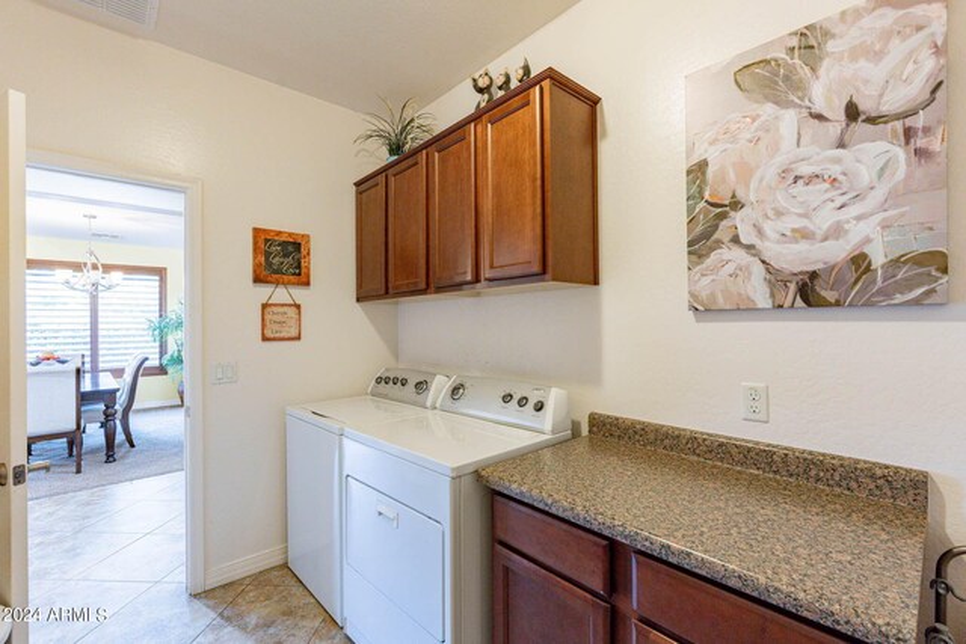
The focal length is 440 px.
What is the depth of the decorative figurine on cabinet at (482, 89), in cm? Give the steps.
Opposite edges: (480, 71), (486, 104)
Real span ≈ 15.7 cm
Span in pixels = sqrt((486 - 480)^2 + (104 - 71)^2) = 34 px
Depth = focal length * real span / span in pixels = 440 * 15.7 / 34 = 203.2 cm
